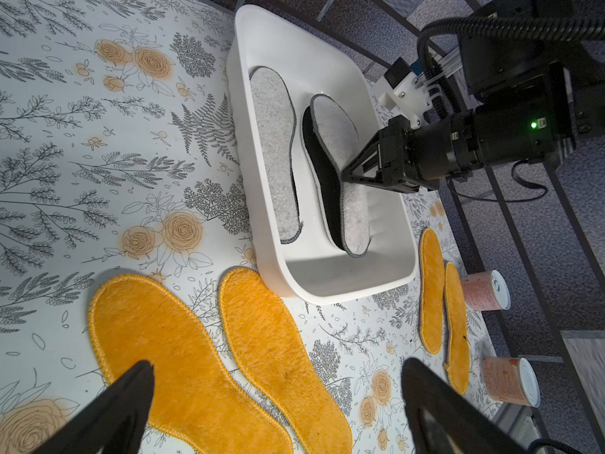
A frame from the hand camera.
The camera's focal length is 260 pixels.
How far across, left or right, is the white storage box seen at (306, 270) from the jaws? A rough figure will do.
4 cm right
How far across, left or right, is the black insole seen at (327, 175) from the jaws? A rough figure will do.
8 cm right
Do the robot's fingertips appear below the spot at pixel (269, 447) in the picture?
no
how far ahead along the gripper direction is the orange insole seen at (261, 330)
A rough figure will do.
14 cm
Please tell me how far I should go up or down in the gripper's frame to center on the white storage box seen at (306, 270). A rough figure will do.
11 cm down
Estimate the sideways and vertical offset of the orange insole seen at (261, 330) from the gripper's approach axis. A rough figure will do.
1 cm left, then 13 cm down
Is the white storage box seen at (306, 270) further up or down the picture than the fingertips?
up
